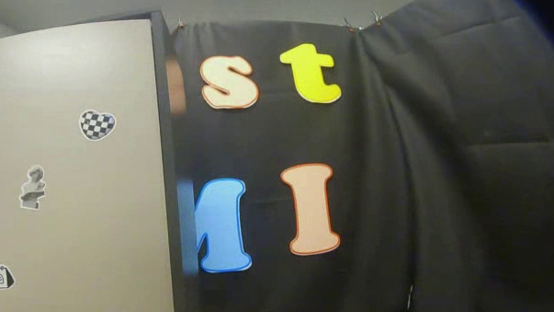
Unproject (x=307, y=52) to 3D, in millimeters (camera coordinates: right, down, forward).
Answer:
(151, -453, 1087)

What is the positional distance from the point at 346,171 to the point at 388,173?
0.144 metres

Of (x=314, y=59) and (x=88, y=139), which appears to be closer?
(x=88, y=139)

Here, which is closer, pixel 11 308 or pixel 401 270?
pixel 11 308

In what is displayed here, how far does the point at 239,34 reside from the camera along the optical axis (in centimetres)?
104.5

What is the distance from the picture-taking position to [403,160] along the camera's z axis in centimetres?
90.1

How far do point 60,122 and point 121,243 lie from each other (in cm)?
19.4

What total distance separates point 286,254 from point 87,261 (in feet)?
2.148

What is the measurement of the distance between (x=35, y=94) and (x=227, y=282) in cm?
72.9

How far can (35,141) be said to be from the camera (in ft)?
0.904

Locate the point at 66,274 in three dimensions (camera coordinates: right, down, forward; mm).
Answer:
(-247, 159, 258)

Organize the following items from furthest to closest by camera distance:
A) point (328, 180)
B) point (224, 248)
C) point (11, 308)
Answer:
point (328, 180)
point (224, 248)
point (11, 308)

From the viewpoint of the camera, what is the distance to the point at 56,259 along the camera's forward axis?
10.11 inches

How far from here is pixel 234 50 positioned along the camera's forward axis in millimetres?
1012

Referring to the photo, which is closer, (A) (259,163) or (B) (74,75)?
(B) (74,75)

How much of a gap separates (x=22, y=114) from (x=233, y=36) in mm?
898

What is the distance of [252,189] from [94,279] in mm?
617

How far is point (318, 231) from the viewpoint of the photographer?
0.888 meters

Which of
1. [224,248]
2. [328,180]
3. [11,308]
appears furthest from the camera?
[328,180]

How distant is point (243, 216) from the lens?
2.748ft

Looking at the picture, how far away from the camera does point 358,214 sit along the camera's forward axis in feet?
3.034

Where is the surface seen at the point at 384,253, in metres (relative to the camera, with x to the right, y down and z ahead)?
(0.365, 0.311, 0.853)

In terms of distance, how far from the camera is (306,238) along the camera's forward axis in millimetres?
874
